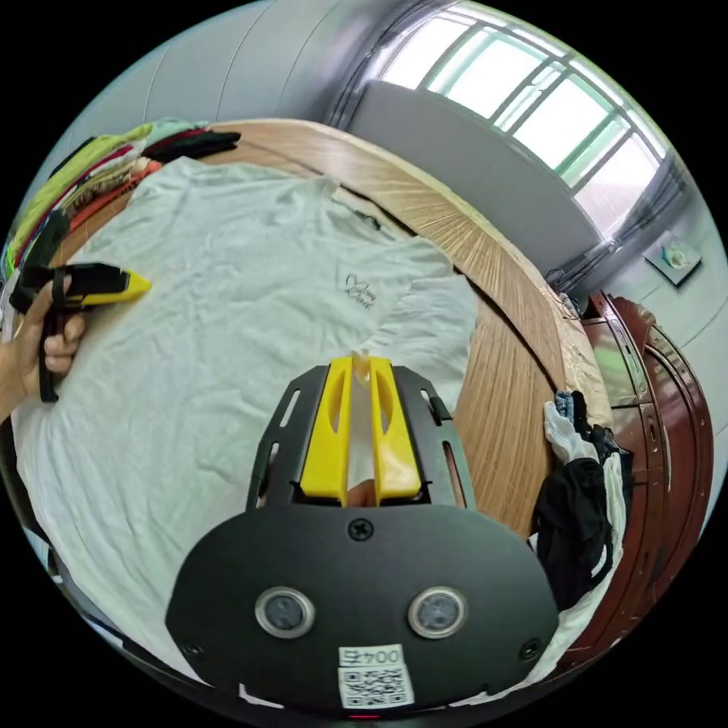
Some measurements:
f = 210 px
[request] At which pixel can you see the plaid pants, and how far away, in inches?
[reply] No plaid pants visible
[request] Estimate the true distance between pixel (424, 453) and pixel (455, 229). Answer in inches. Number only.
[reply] 30.6
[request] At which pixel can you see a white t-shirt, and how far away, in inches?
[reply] (251, 304), 8.6 inches
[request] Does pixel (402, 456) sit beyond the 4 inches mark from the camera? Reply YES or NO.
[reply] NO
